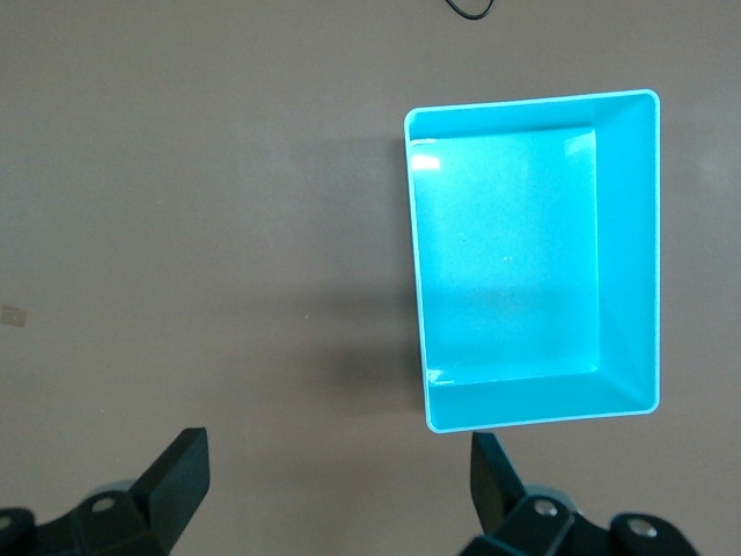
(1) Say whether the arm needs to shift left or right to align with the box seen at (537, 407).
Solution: Right.
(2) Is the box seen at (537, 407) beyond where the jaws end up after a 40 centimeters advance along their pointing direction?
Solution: No.
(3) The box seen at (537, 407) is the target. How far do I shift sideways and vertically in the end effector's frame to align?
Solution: 19.4 centimeters right; 11.7 centimeters down.
